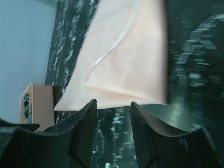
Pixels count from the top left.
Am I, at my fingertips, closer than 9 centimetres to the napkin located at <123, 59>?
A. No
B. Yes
A. No
